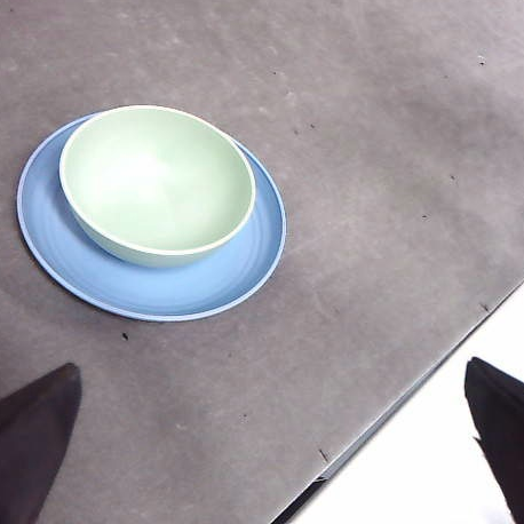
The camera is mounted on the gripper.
What lateral correction lines the TCP up with the plate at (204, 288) in metres? Positive means right.
-0.055
Estimate the straight-line distance from the gripper tips to the bowl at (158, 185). I need it in metres.
0.344
Depth estimate for the plate, please. I need it in metres.
0.393
